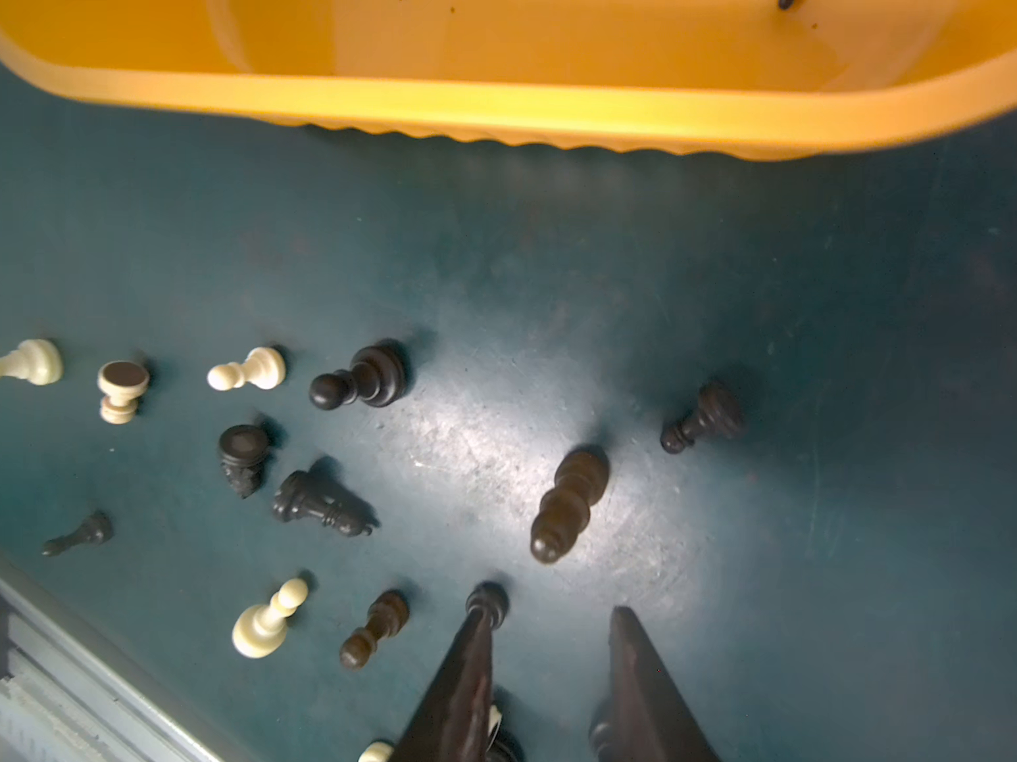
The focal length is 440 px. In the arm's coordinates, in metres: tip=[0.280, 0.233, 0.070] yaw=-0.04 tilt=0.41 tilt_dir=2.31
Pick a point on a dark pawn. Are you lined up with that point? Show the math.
Dark pawn: pixel (719, 415)
Spot straight below the gripper: (592, 511)
Error right in the picture: about 0.038 m
Error up in the picture: about 0.038 m
Picture right, in the arm's axes = (cos(yaw), sin(yaw)) = (cos(-0.04), sin(-0.04)) = (0.999, -0.040)
Picture up, in the arm's axes = (-sin(yaw), cos(yaw)) = (0.040, 0.999)
Move = error right * picture right + error up * picture up = 0.038 * (0.999, -0.040) + 0.038 * (0.040, 0.999) = (0.039, 0.036) m
New position = tip + move = (0.280, 0.233) + (0.039, 0.036) = (0.319, 0.269) m
Distance to move = sqrt(0.039^2 + 0.036^2) = 0.053 m
Lined up (within 0.02 m)? 0.053 >= 0.02, so no
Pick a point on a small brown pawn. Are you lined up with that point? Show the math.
Small brown pawn: pixel (578, 488)
Spot straight below the gripper: (592, 511)
Error right in the picture: about -0.001 m
Error up in the picture: about 0.015 m
Picture right, in the arm's axes = (cos(yaw), sin(yaw)) = (cos(-0.04), sin(-0.04)) = (0.999, -0.040)
Picture up, in the arm's axes = (-sin(yaw), cos(yaw)) = (0.040, 0.999)
Move = error right * picture right + error up * picture up = -0.001 * (0.999, -0.040) + 0.015 * (0.040, 0.999) = (0.000, 0.015) m
New position = tip + move = (0.280, 0.233) + (0.000, 0.015) = (0.280, 0.248) m
Distance to move = sqrt(0.000^2 + 0.015^2) = 0.015 m
Lined up (within 0.02 m)? 0.015 < 0.02, so yes
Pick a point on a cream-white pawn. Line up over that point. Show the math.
Cream-white pawn: pixel (258, 634)
Spot straight below the gripper: (592, 511)
Error right in the picture: about -0.145 m
Error up in the picture: about -0.070 m
Picture right, in the arm's axes = (cos(yaw), sin(yaw)) = (cos(-0.04), sin(-0.04)) = (0.999, -0.040)
Picture up, in the arm's axes = (-sin(yaw), cos(yaw)) = (0.040, 0.999)
Move = error right * picture right + error up * picture up = -0.145 * (0.999, -0.040) + (-0.070) * (0.040, 0.999) = (-0.148, -0.064) m
New position = tip + move = (0.280, 0.233) + (-0.148, -0.064) = (0.132, 0.169) m
Distance to move = sqrt((-0.148)^2 + (-0.064)^2) = 0.161 m
Lined up before moving (within 0.02 m)? 0.161 >= 0.02, so no
